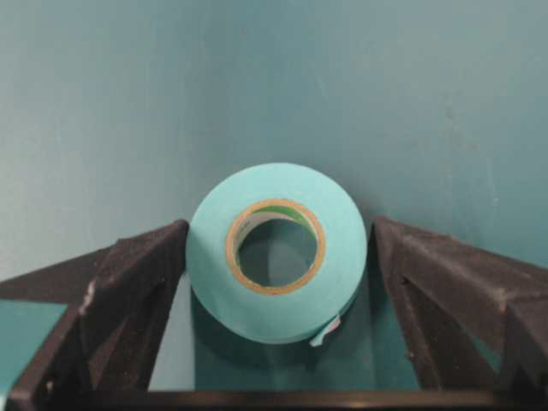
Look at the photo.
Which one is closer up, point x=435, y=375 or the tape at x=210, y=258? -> Point x=435, y=375.
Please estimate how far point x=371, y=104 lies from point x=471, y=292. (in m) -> 0.105m.
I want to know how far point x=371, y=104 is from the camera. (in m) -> 0.189m.
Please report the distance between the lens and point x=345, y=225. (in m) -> 0.162m.
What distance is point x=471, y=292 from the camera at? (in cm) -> 9.7cm.
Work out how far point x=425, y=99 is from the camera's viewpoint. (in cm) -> 18.7cm.
